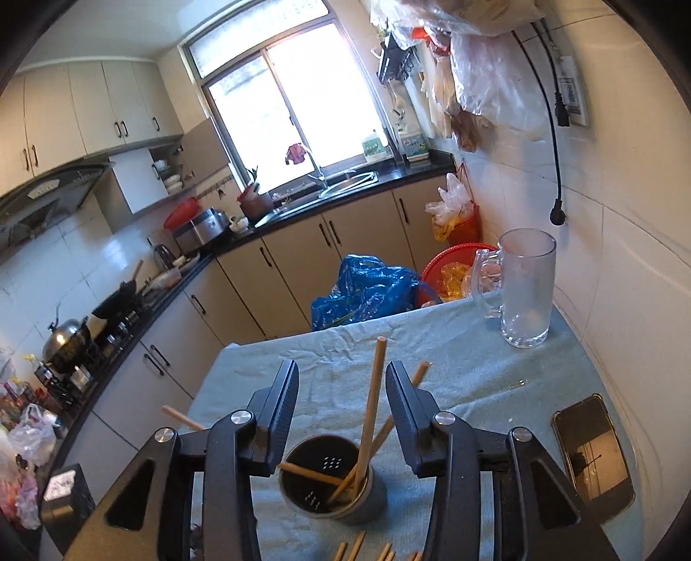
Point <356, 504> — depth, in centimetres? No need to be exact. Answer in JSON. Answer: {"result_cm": 16}
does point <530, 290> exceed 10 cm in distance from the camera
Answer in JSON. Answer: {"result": true}
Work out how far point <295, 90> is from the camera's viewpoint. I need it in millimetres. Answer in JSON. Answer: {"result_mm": 1411}
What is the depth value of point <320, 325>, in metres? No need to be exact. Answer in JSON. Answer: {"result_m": 0.79}
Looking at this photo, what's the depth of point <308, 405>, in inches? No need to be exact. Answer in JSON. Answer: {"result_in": 15}
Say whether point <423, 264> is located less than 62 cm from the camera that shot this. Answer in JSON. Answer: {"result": false}
